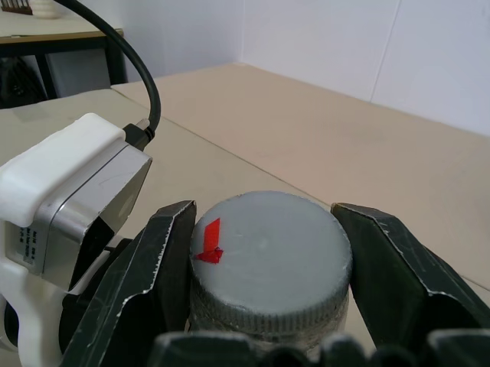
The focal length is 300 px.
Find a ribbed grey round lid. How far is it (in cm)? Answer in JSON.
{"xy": [271, 258], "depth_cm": 7.8}
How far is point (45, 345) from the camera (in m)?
0.12
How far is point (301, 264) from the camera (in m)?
0.08
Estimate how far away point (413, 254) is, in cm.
6.4
